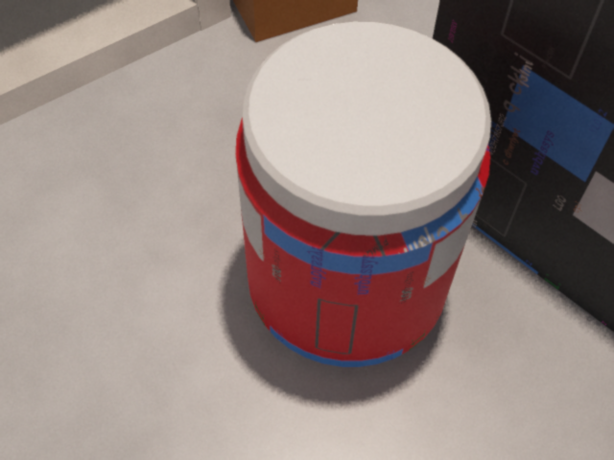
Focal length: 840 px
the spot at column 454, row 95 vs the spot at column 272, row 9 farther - the spot at column 272, row 9
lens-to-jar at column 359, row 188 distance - 24.0cm
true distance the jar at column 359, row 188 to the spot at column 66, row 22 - 22.8cm
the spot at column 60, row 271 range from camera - 35.3cm
